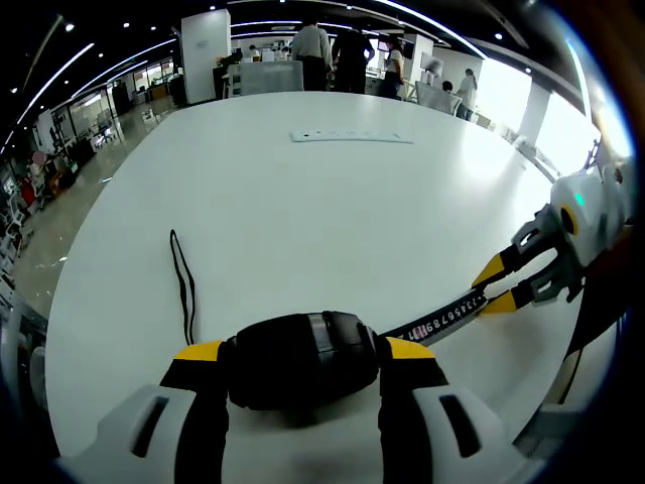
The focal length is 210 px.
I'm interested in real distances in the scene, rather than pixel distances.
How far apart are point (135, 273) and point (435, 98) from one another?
2.38 m

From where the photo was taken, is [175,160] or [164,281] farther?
[175,160]

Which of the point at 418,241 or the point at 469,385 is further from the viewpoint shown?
the point at 418,241

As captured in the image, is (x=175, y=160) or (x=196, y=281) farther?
(x=175, y=160)

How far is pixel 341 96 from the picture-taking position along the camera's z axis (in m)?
0.75

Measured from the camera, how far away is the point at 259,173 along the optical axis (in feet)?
0.99

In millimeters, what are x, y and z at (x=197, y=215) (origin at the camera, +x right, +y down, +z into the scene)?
(-153, -36, 240)

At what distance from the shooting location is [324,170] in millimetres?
317

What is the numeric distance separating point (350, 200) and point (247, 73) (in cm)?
170.7

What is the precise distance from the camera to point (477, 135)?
0.75 meters

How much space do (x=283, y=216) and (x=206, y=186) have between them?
5.64 inches

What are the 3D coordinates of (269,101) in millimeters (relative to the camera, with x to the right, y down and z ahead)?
(-168, -520, 633)

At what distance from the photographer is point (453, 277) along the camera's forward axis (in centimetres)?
20.3

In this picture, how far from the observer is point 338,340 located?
8.3 centimetres

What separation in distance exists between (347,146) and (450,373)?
1.325ft

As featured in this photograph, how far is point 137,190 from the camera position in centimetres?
27.7

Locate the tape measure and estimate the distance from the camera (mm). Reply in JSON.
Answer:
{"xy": [302, 369], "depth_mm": 72}

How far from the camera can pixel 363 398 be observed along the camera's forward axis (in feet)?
0.42
